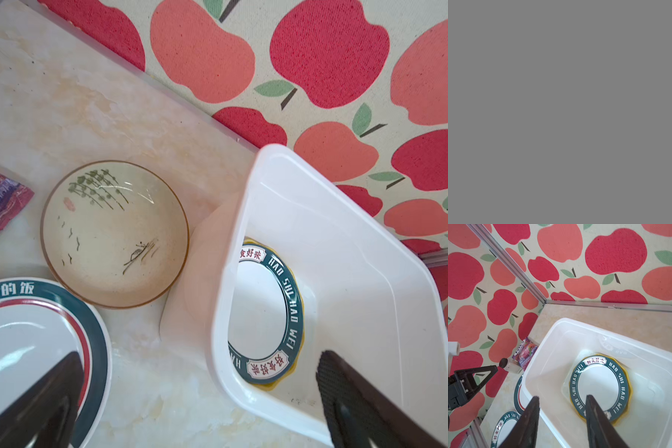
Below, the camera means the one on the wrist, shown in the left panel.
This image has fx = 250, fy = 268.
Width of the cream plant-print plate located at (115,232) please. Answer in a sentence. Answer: The cream plant-print plate located at (115,232) is approximately 0.177 m in width.
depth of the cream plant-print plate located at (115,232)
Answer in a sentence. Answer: Looking through the camera, the cream plant-print plate located at (115,232) is about 0.328 m away.
